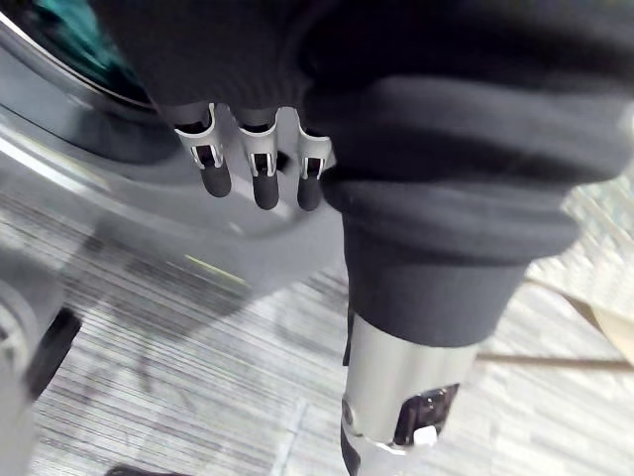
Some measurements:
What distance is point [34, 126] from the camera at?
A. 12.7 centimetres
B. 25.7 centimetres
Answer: B
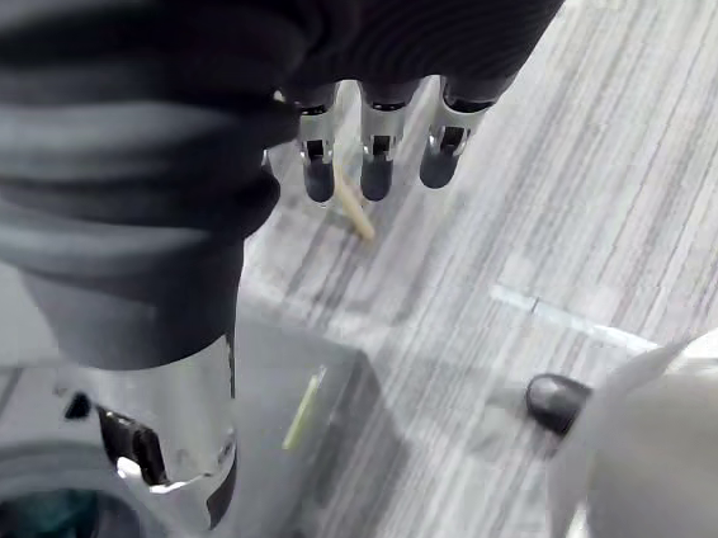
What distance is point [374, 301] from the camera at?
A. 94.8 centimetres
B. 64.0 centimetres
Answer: B
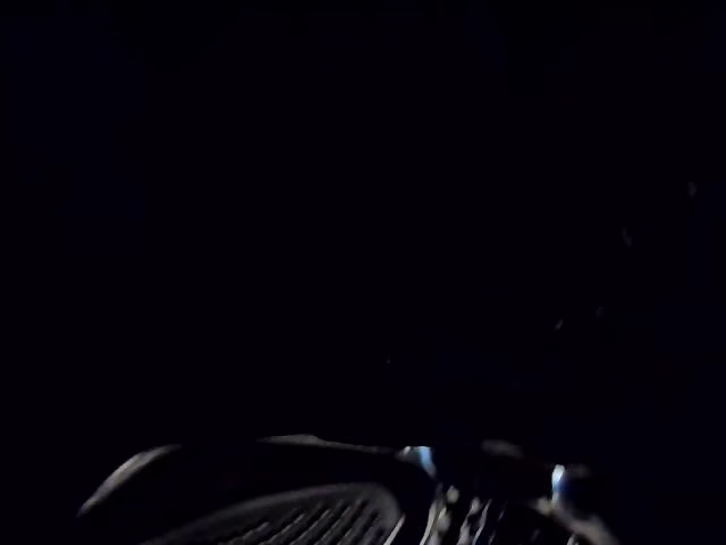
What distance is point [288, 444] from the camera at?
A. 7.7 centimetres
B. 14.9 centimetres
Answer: A
